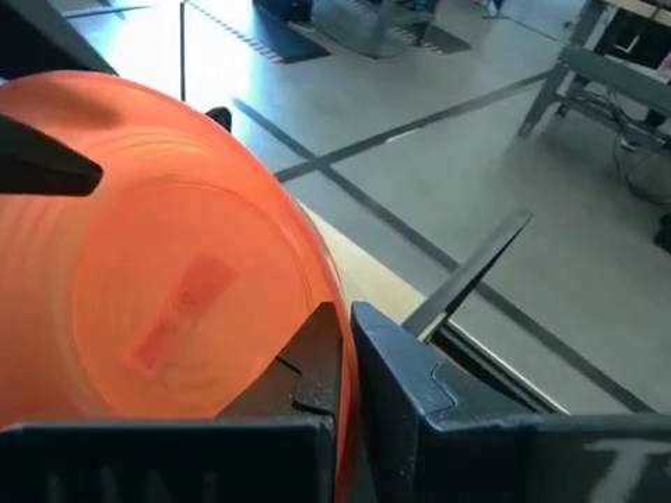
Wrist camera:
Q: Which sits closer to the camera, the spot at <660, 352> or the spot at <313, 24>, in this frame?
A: The spot at <660, 352>
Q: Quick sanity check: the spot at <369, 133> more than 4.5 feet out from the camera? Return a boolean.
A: True
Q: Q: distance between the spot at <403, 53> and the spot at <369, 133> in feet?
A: 4.0 feet
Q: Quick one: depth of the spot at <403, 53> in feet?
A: 10.7 feet
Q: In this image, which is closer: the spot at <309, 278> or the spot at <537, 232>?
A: The spot at <309, 278>
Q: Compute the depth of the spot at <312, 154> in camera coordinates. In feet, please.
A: 7.0 feet
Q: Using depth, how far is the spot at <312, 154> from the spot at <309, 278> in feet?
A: 6.8 feet
